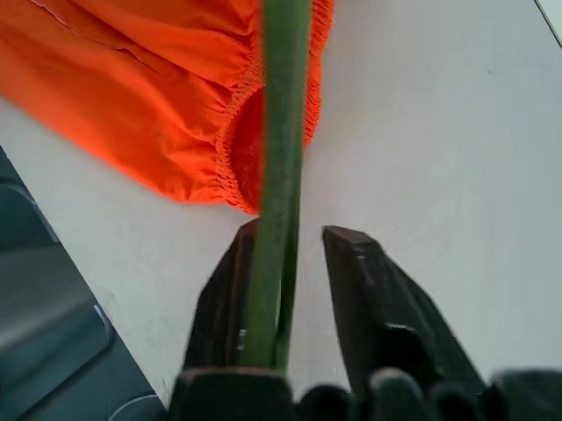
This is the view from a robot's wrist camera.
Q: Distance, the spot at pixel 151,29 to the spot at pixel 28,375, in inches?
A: 36.8 inches
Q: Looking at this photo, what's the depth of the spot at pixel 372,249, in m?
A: 0.077 meters
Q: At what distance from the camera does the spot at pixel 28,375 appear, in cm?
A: 79.4 centimeters
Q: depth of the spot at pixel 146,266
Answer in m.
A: 0.189 meters
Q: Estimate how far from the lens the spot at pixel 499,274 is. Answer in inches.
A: 9.9 inches
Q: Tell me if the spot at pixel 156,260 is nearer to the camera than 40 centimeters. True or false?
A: true
